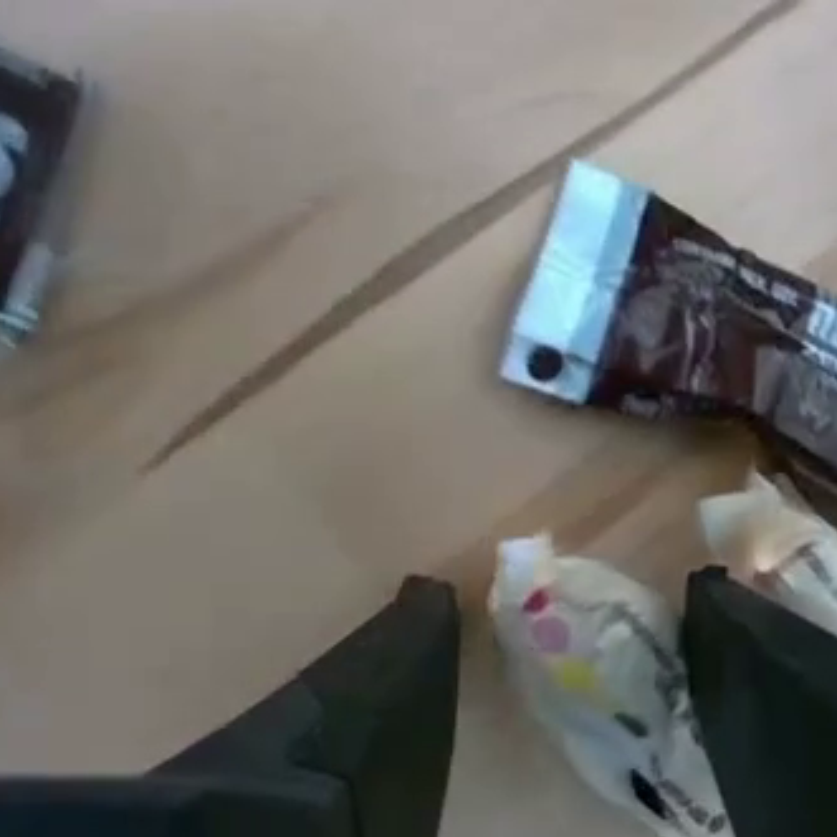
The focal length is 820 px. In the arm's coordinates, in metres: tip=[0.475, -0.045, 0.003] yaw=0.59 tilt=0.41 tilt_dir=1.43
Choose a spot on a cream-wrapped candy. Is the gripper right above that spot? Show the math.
Cream-wrapped candy: pixel (600, 696)
Spot straight below the gripper: (576, 606)
Gap right in the image ≈ -0.001 m
Gap up in the image ≈ -0.010 m
Image right, in the arm's axes = (cos(yaw), sin(yaw)) = (cos(0.59), sin(0.59)) = (0.831, 0.556)
Image up, in the arm's axes = (-sin(yaw), cos(yaw)) = (-0.556, 0.831)
Move = gap right × image right + gap up × image up = -0.001 × (0.831, 0.556) + (-0.010) × (-0.556, 0.831) = (0.005, -0.009) m
Goal = tip + move = (0.475, -0.045) + (0.005, -0.009) = (0.480, -0.054) m
Length of the move = √(0.005² + (-0.009)²) = 0.010 m
Lined up (within 0.02 m)? 0.010 < 0.02, so yes
